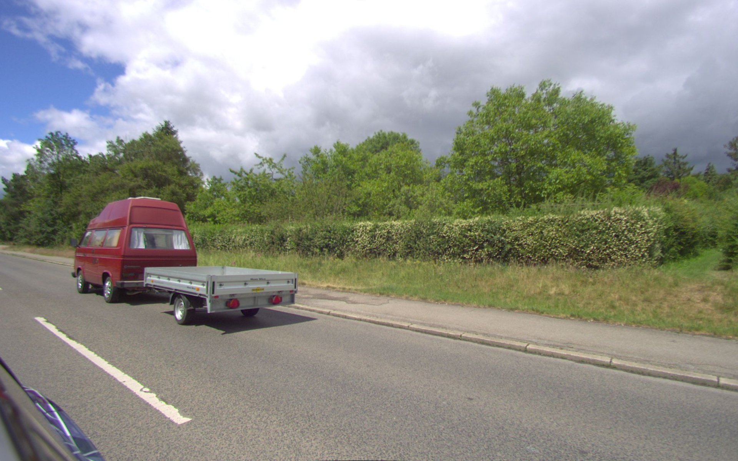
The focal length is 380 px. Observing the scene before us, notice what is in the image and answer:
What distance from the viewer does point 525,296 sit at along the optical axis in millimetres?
9957

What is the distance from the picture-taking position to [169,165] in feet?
117

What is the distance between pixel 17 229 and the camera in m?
53.8

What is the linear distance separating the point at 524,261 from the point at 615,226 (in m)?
2.46

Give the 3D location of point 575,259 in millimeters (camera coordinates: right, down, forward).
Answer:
(5880, 826, 10593)

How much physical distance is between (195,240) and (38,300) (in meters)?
3.99

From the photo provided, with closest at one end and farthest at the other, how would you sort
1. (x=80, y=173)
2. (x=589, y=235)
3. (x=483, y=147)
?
(x=589, y=235) → (x=483, y=147) → (x=80, y=173)

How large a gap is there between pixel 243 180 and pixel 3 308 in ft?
54.0

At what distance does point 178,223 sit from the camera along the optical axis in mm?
8650

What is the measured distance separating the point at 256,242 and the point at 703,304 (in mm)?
17496

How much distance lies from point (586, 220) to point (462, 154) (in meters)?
10.1

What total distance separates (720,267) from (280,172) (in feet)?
72.1

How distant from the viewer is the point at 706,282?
29.1 ft

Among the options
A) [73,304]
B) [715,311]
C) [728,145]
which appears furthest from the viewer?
[728,145]

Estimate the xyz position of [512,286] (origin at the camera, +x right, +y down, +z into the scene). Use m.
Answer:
(4.11, 1.54, 10.58)

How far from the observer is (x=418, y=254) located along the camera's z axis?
1356cm

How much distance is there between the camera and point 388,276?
43.1ft

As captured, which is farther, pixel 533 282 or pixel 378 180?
pixel 378 180

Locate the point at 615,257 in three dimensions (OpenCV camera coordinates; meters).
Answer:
(6.59, 0.71, 10.02)

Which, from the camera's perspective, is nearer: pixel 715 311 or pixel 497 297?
pixel 715 311

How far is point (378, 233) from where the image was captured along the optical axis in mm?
14882

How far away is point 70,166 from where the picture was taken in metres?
58.8
